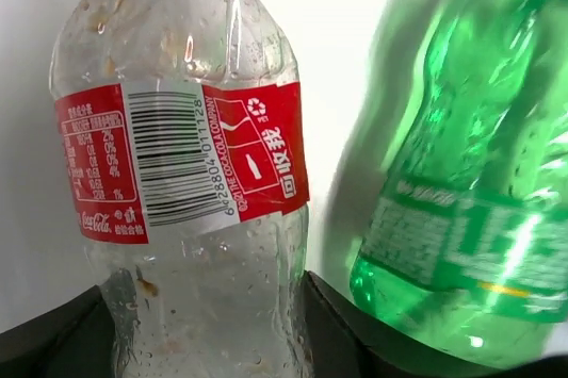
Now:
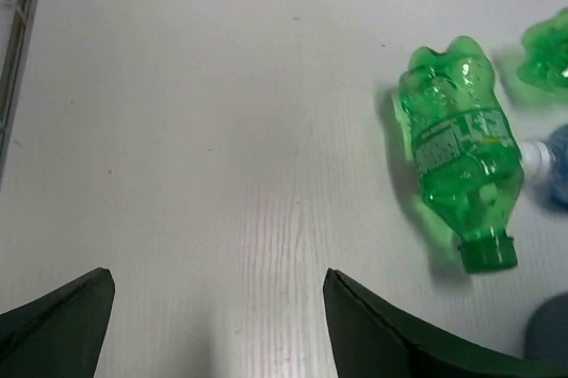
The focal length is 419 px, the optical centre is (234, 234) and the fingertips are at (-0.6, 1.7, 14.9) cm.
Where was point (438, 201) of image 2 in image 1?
[363, 297]
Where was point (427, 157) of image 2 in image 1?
[382, 232]
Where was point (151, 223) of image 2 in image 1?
out of view
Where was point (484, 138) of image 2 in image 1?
[494, 286]
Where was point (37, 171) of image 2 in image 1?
out of view
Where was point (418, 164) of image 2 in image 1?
[375, 211]
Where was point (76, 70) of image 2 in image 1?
out of view
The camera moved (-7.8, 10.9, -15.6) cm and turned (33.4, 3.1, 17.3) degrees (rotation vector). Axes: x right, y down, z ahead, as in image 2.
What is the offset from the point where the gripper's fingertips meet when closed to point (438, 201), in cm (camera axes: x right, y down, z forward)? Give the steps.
Match in image 1: (363, 297)
Lens distortion: small
With the camera's turn undone = (363, 297) rotated by (-33.4, -3.1, -17.3) degrees = (430, 543)
Shift in y = 543 - 201 = 342 px
Pixels from centre = 543 - 234 = 309 px
Depth = (focal length * move down - pixels from centre * move ahead) / shift = (419 * 10.9 - 309 * (-15.6)) / 342 = (4567.1 - (-4820.4)) / 342 = 9387.5 / 342 = 27.4 cm
Right of the camera = (x - centre x) * depth / focal length = (438 - 234) * 27.4 / 419 = 13.3 cm
Down from the camera = (y - centre y) * depth / focal length = (201 - 234) * 27.4 / 419 = -2.2 cm
From the fingertips = (right, down, depth) - fingertips = (13.3, -2.2, 27.4) - (-0.6, 1.7, 14.9) = (13.9, -3.9, 12.5) cm
Would the fingertips close on that exact spot? no
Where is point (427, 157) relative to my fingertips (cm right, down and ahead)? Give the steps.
Match in image 1: (382, 232)
Lens distortion: small
With the camera's turn undone = (382, 232) rotated by (-33.4, -3.1, -17.3) degrees = (409, 448)
Shift in y = 448 - 157 = 291 px
Pixels from centre = 448 - 234 = 214 px
Depth = (focal length * move down - pixels from centre * move ahead) / shift = (419 * 10.9 - 214 * (-15.6)) / 291 = (4567.1 - (-3338.4)) / 291 = 7905.5 / 291 = 27.2 cm
Right of the camera ~ 12.7 cm
Down from the camera ~ -5.1 cm
From the fingertips = (right, down, depth) - fingertips = (12.7, -5.1, 27.2) - (-0.6, 1.7, 14.9) = (13.3, -6.8, 12.3) cm
Would the fingertips close on that exact spot? no
